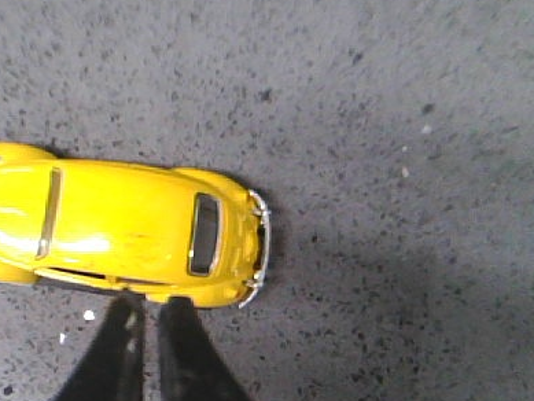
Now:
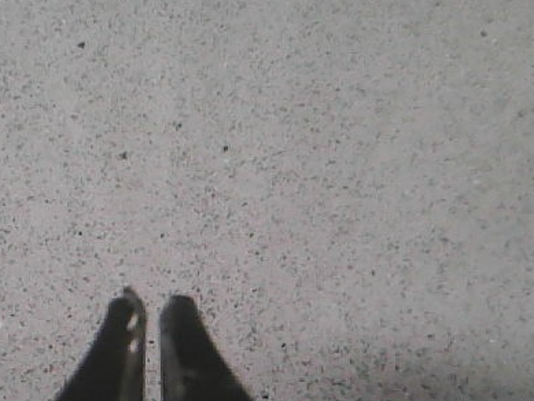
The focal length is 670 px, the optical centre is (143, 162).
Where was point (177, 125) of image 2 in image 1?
[355, 54]
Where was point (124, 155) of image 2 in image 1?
[265, 94]
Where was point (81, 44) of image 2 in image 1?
out of view
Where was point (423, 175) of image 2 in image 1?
out of view
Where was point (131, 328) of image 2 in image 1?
on the gripper
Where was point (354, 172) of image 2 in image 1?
out of view
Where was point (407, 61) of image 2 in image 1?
out of view
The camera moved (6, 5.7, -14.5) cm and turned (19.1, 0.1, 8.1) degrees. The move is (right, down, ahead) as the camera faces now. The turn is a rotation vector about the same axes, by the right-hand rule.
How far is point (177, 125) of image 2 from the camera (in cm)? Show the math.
Match in image 1: (355, 54)
Lens distortion: small
Corrected for the turn = (355, 54) rotated by (-19.1, -0.1, -8.1) degrees = (351, 250)
Parallax in x = 351 - 177 = 174 px
Pixels from centre = 351 - 143 = 208 px
Depth = (focal length * move right - pixels from centre * move ahead) / parallax = (670 * 6 - 208 * (-14.5)) / 174 = (4020 - (-3016)) / 174 = 7036 / 174 = 40.4 cm
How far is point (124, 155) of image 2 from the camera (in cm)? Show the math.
Match in image 1: (265, 94)
Lens distortion: small
Corrected for the turn = (265, 94) rotated by (-19.1, -0.1, -8.1) degrees = (271, 303)
Parallax in y = 303 - 155 = 148 px
Pixels from centre = 303 - 162 = 141 px
Depth = (focal length * move down - pixels from centre * move ahead) / parallax = (670 * 5.7 - 141 * (-14.5)) / 148 = (3819 - (-2044.5)) / 148 = 5863.5 / 148 = 39.6 cm
